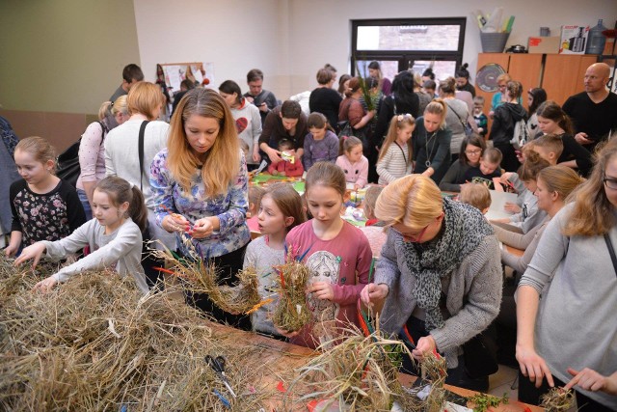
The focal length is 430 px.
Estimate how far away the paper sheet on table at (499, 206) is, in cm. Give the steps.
Edge pixels: (486, 218), (517, 194)
Physical size across the line of sight ~ 32.3 cm
Size in the image = sqrt((517 - 486)**2 + (218 - 194)**2) = 39 px
Distance from the camera = focal length * physical size / size in the image = 430 * 32.3 / 39 = 356.1 cm
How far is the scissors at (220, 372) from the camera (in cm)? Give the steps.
Edge pixels: (205, 356), (236, 397)
Physical size across the line of sight ~ 15.0 cm
Size in the image = sqrt((236 - 205)**2 + (397 - 356)**2) = 51 px
Distance from the camera = focal length * physical size / size in the image = 430 * 15.0 / 51 = 126.5 cm
